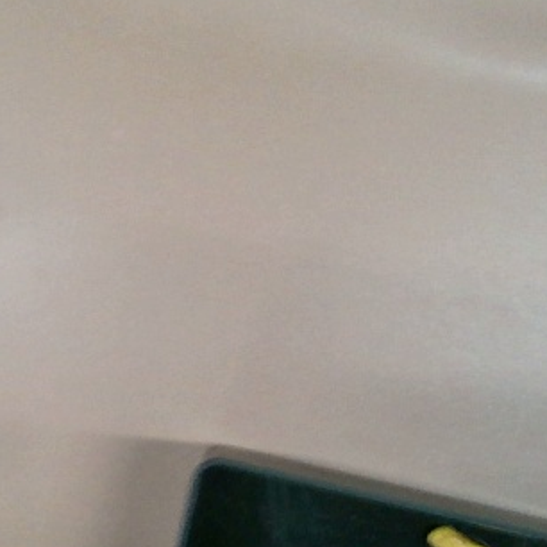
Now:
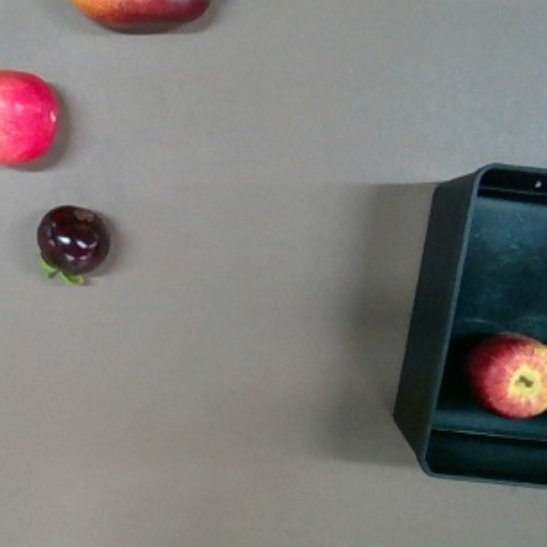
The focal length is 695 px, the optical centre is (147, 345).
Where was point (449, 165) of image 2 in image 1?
[226, 425]
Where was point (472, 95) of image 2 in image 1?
[256, 349]
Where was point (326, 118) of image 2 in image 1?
[85, 355]
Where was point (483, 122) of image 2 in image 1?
[268, 381]
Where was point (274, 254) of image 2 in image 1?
[15, 502]
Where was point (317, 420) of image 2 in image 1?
out of view
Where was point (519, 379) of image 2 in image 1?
out of view
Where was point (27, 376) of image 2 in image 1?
out of view
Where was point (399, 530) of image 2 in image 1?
out of view
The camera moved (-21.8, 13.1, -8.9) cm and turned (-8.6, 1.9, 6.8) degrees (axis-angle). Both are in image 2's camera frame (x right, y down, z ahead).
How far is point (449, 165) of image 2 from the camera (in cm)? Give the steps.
Same point in image 1: (226, 425)
Lens distortion: small
With the camera's turn undone = (226, 425) rotated by (8.6, -1.9, -6.8) degrees = (205, 312)
Disparity in x = 205 - 449 = -244 px
Pixels from centre = 205 - 147 = 58 px
Depth = (focal length * move right - pixels from centre * move ahead) / disparity = (695 * (-21.8) - 58 * (-8.9)) / (-244) = (-15151 - (-516.2)) / (-244) = -14634.8 / (-244) = 60.0 cm
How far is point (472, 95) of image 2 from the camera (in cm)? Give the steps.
Same point in image 1: (256, 349)
Lens distortion: small
With the camera's turn undone = (256, 349) rotated by (8.6, -1.9, -6.8) degrees = (227, 233)
Disparity in x = 227 - 472 = -245 px
Pixels from centre = 227 - 147 = 80 px
Depth = (focal length * move right - pixels from centre * move ahead) / disparity = (695 * (-21.8) - 80 * (-8.9)) / (-245) = (-15151 - (-712)) / (-245) = -14439 / (-245) = 58.9 cm
